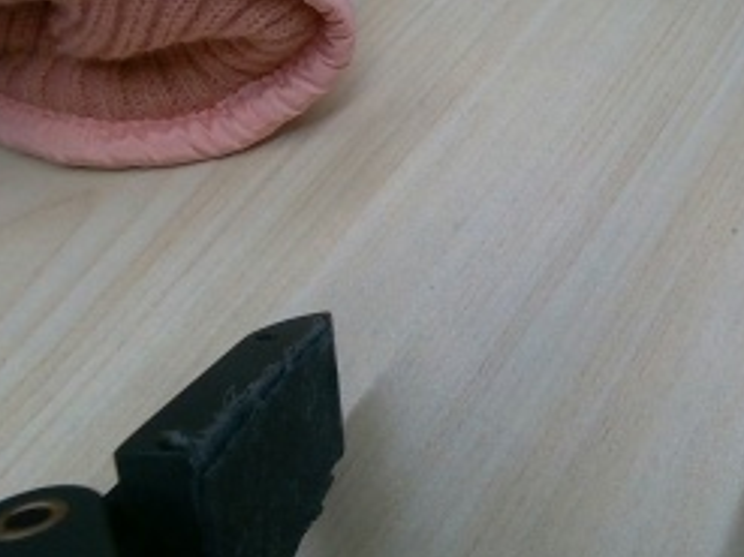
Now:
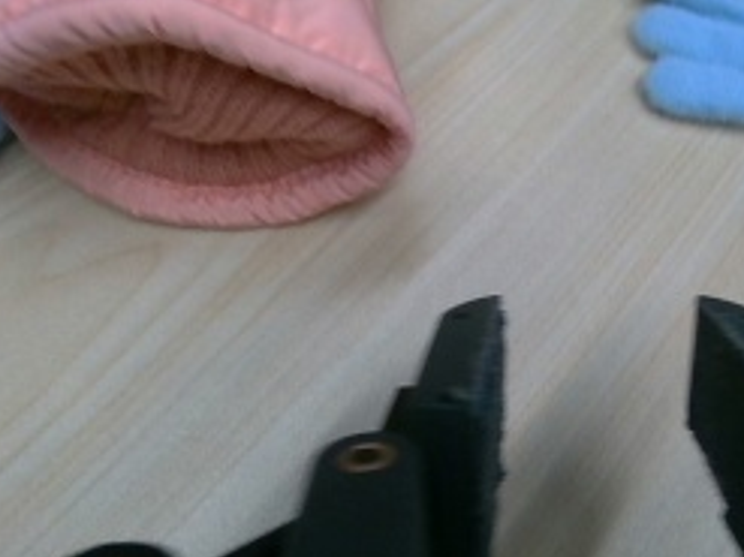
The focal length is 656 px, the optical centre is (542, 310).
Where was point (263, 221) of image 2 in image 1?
[204, 152]
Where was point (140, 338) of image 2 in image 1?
[73, 289]
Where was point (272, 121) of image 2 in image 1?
[185, 16]
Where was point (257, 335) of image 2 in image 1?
[204, 272]
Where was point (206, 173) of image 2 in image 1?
[133, 103]
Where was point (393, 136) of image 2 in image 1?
[328, 25]
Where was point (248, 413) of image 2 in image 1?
[198, 355]
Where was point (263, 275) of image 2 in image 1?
[208, 209]
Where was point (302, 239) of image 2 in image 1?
[249, 167]
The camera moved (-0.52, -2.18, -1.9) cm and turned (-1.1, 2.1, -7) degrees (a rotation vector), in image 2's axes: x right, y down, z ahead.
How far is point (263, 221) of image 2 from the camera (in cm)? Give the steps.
In image 1: (204, 152)
Lens distortion: small
With the camera's turn undone = (204, 152) rotated by (1.1, -2.1, 7) degrees = (194, 93)
Disparity in y = 93 - 221 = -128 px
Pixels from centre = 93 - 310 = -217 px
Depth = (focal length × move down - pixels from centre × move ahead) / disparity = (656 × (-2.18) - (-217) × (-1.9)) / (-128) = (-1430.08 - 412.3) / (-128) = -1842.38 / (-128) = 14.4 cm
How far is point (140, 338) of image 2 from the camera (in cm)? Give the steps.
In image 1: (73, 289)
Lens distortion: small
With the camera's turn undone = (73, 289) rotated by (1.1, -2.1, 7) degrees = (42, 215)
Disparity in y = 215 - 338 = -123 px
Pixels from centre = 215 - 310 = -95 px
Depth = (focal length × move down - pixels from centre × move ahead) / disparity = (656 × (-2.18) - (-95) × (-1.9)) / (-123) = (-1430.08 - 180.5) / (-123) = -1610.58 / (-123) = 13.1 cm
